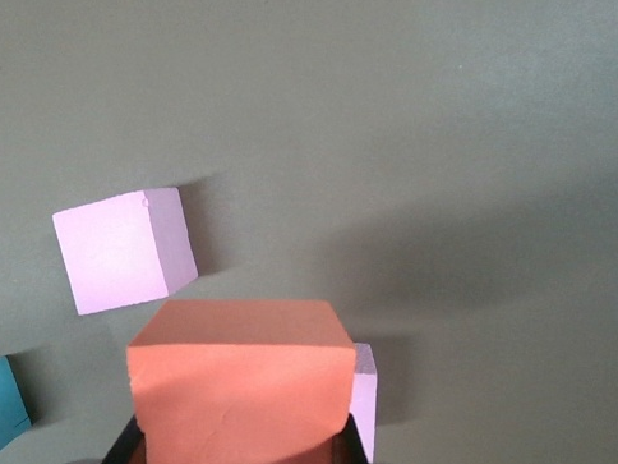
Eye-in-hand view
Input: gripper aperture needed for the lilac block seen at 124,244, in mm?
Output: 78 millimetres.
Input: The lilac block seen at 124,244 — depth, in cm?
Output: 29 centimetres.
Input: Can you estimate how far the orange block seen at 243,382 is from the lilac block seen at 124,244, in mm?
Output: 180 millimetres.
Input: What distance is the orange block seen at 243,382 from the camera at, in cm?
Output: 13 centimetres.
